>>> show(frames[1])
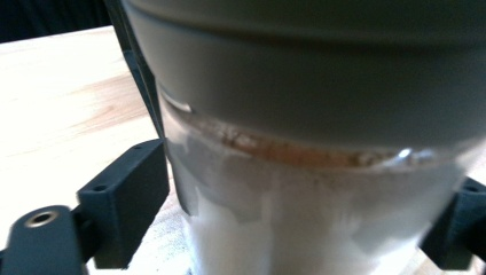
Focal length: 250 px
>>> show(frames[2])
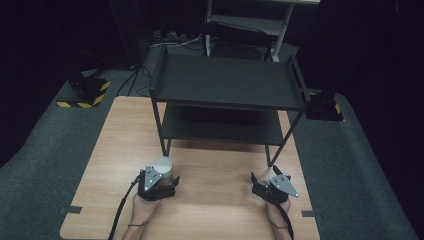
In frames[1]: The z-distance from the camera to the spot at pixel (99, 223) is 6.9 cm.
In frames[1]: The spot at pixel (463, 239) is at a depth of 7.2 cm.
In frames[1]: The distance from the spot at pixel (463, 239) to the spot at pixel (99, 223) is 10.5 cm.
